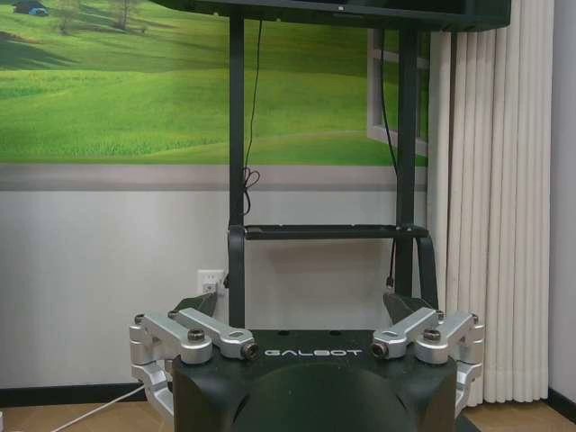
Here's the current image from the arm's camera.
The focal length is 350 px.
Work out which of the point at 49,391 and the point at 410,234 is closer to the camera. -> The point at 410,234
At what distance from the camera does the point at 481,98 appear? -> 104.3 centimeters
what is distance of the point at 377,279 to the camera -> 120.1 centimeters
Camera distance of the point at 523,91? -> 104.8 centimeters
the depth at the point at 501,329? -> 108.4 centimeters
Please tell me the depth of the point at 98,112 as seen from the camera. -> 108.0 centimeters
